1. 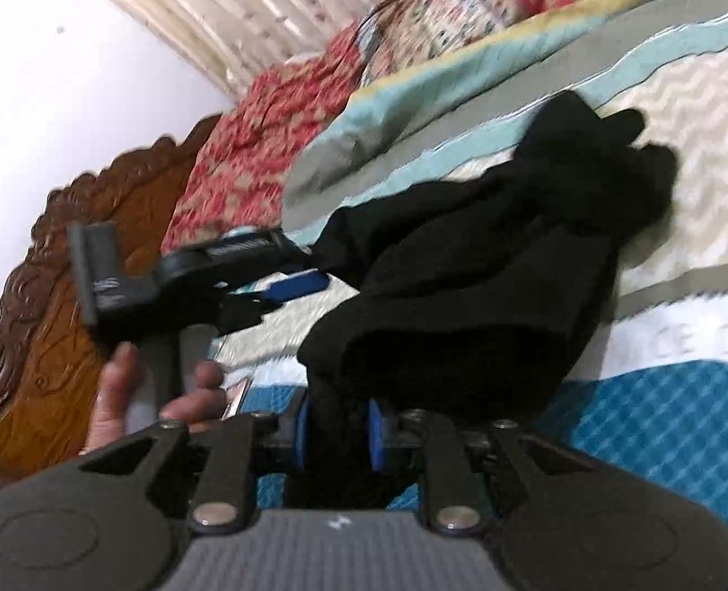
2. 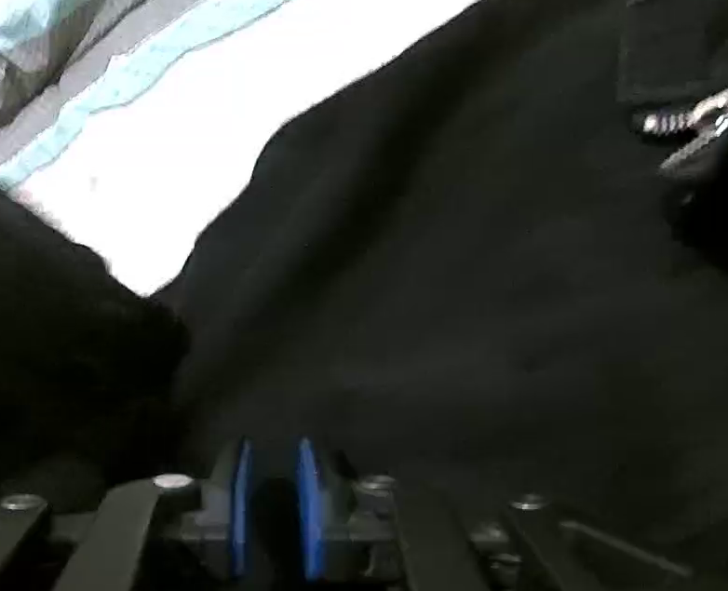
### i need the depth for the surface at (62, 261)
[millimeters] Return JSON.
{"answer_mm": 177}

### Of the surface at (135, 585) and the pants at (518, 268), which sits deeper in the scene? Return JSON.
{"answer": "pants at (518, 268)"}

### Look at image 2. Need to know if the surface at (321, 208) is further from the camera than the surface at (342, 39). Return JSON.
{"answer": false}

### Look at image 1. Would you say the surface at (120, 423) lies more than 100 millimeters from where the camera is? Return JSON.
{"answer": true}

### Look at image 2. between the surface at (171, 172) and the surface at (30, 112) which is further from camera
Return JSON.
{"answer": "surface at (30, 112)"}

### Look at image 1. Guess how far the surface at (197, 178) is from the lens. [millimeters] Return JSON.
{"answer_mm": 1243}

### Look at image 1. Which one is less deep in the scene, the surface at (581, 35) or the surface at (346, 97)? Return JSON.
{"answer": "surface at (581, 35)"}

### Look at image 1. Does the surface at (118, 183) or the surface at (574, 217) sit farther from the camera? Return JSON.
{"answer": "surface at (118, 183)"}

